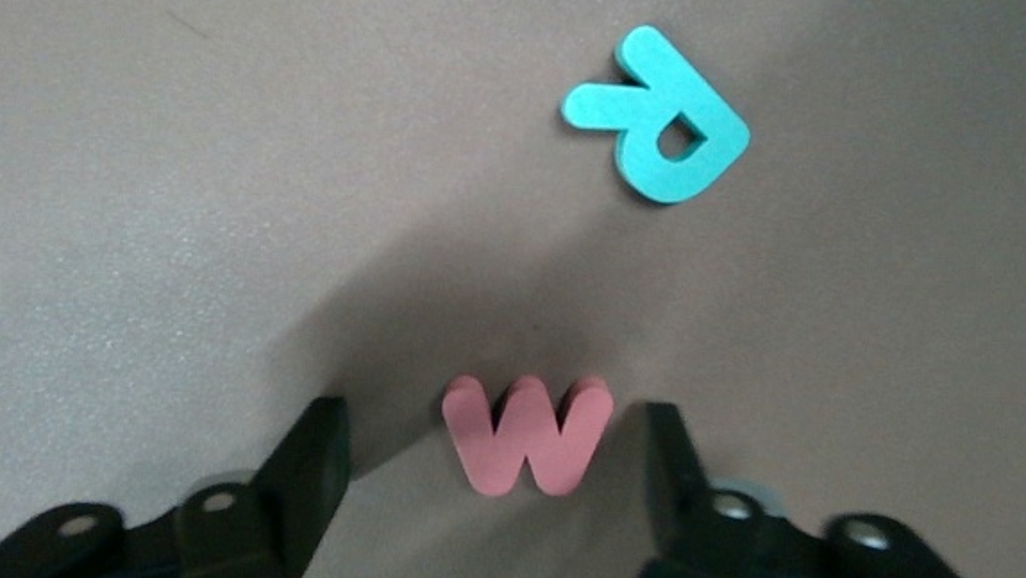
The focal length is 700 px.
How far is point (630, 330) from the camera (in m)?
0.15
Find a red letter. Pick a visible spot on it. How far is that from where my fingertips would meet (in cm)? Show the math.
Where the fingertips would meet: at (496, 450), depth ≈ 16.4 cm
Red letter: at (526, 432), depth ≈ 14.6 cm
Ahead = object depth - fingertip depth = 14.6 - 16.4 = -1.8 cm
Right of the fingertips ≈ 0.7 cm
Down from the fingertips ≈ -1.1 cm
Distance = √(ahead² + right² + down²) = √((-1.8)² + 0.7² + (-1.1)²) = 2.2 cm
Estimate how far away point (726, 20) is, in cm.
14.7
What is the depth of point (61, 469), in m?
0.15
